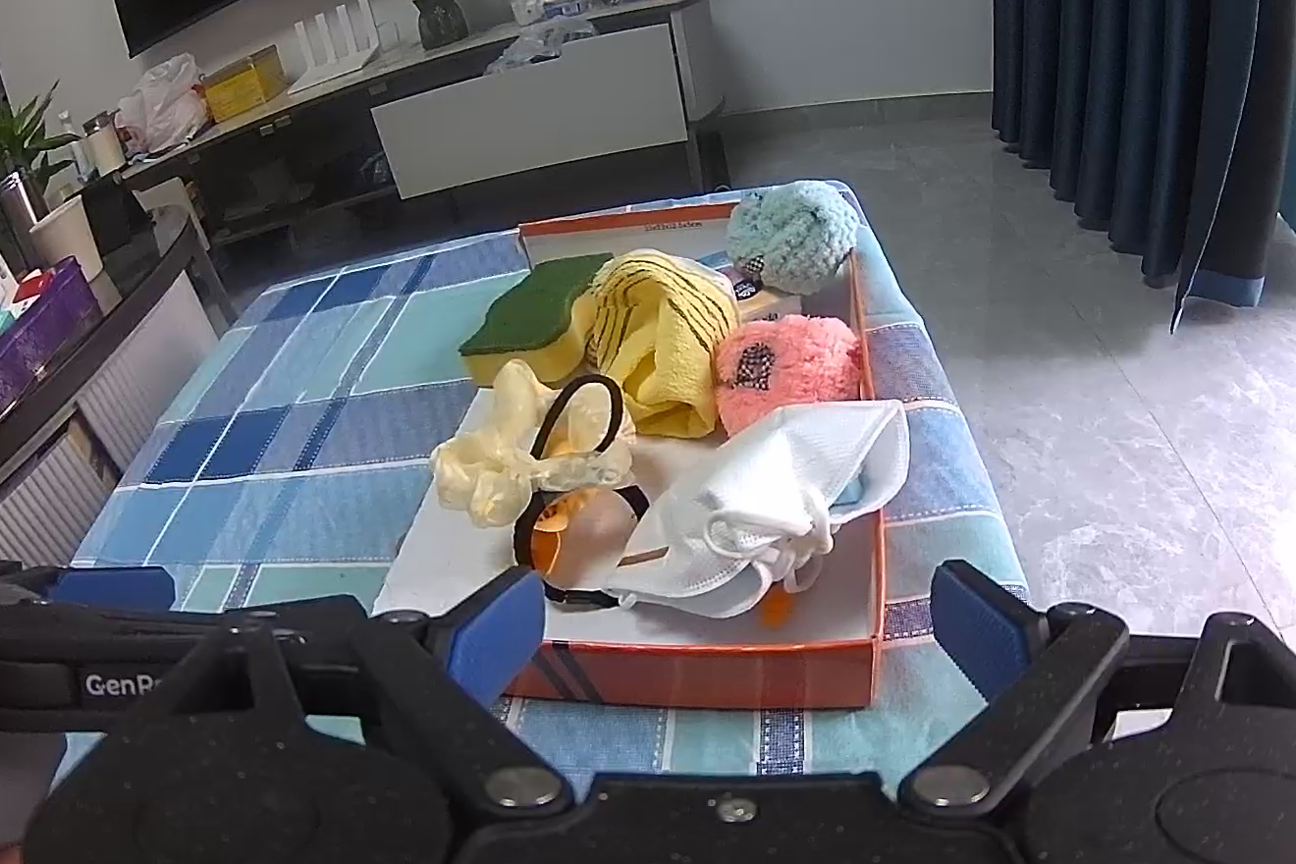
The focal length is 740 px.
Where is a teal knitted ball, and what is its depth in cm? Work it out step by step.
Position in the image: (796, 232)
Edge pixels: (759, 279), (824, 183)
Span in the image = √((824 − 759)² + (279 − 183)²) = 116 px
True span ≈ 6.4 cm
Depth = focal length × true span ÷ span in the image = 740 × 6.4 ÷ 116 = 40.8 cm
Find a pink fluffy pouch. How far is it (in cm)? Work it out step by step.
Position in the image: (791, 364)
Edge pixels: (715, 385), (862, 343)
Span in the image = √((862 − 715)² + (385 − 343)²) = 153 px
True span ≈ 7.1 cm
Depth = focal length × true span ÷ span in the image = 740 × 7.1 ÷ 153 = 34.3 cm
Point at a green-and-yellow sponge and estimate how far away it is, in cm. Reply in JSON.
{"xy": [526, 325], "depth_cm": 42.4}
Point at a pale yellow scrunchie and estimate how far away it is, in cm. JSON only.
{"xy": [497, 458], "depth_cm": 29.7}
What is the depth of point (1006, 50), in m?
1.43
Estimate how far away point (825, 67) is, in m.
1.67
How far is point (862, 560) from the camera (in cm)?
27.1
